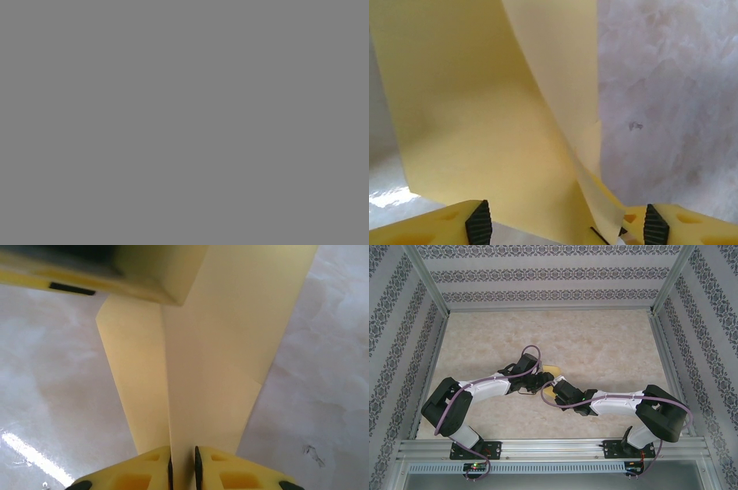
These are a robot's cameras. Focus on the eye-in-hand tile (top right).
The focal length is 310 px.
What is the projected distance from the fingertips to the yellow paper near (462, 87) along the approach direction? Around 0.042 m to go.
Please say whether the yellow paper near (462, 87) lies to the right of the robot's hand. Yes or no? no
